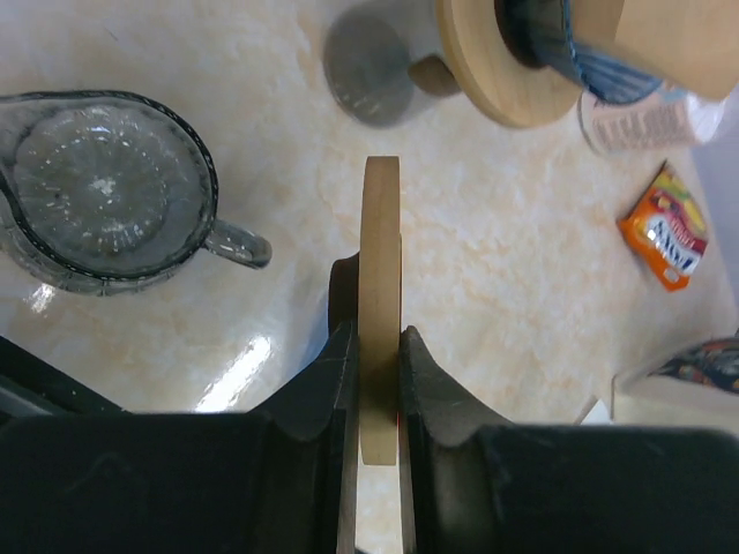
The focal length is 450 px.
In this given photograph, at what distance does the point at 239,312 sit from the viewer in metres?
0.311

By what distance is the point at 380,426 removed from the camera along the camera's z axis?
0.422 ft

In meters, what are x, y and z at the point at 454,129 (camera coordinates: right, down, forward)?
(0.071, -0.133, 0.405)

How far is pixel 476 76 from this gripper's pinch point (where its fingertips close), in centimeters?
14.7

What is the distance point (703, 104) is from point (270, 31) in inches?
16.83

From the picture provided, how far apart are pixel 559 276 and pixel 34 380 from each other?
0.490m

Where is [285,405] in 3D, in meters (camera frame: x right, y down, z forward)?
(-0.016, 0.023, 0.081)

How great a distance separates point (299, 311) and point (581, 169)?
1.250ft

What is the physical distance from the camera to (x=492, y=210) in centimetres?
44.4

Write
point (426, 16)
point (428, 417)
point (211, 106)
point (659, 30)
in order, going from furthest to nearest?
1. point (426, 16)
2. point (211, 106)
3. point (659, 30)
4. point (428, 417)

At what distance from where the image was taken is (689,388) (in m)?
0.575

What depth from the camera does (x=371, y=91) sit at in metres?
0.350

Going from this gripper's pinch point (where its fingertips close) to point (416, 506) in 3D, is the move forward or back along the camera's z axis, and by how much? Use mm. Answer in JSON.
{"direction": "back", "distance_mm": 86}

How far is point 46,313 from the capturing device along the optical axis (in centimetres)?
24.8

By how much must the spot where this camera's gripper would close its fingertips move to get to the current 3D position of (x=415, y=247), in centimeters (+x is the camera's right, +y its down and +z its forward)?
(3.4, -4.5, 24.4)

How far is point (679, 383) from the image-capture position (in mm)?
587

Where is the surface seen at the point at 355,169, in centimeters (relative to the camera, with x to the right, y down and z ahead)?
(-1.6, -8.5, 35.1)

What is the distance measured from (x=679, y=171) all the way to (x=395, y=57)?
53.6 centimetres

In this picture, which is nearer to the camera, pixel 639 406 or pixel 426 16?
pixel 426 16

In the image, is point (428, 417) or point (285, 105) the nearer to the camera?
point (428, 417)

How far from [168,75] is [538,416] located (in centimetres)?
49.7

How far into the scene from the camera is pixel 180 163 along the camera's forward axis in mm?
268

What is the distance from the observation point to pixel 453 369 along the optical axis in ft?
1.431

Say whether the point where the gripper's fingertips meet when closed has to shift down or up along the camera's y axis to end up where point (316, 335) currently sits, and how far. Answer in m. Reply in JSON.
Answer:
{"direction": "down", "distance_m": 0.025}

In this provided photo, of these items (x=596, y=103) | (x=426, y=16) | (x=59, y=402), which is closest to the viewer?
(x=59, y=402)

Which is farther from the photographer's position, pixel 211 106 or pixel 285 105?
pixel 285 105
